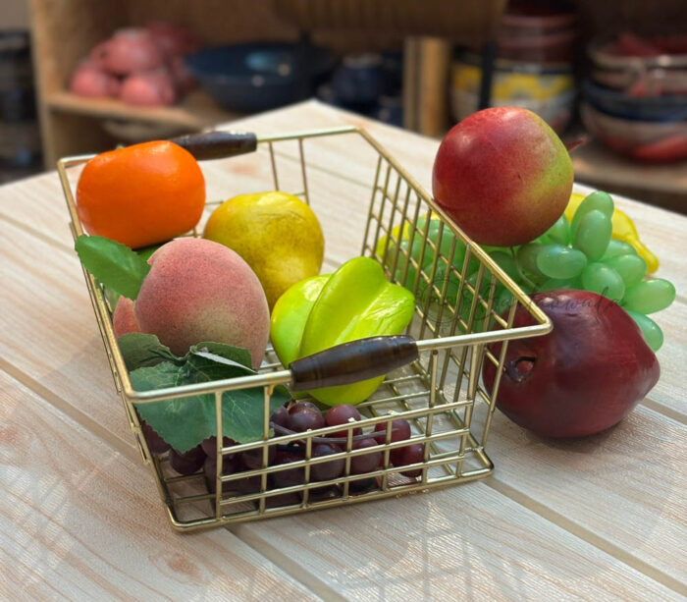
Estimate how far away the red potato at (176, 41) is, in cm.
210.0
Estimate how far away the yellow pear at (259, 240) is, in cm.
61.8
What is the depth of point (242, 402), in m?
0.483
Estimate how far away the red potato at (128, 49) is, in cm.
196.9
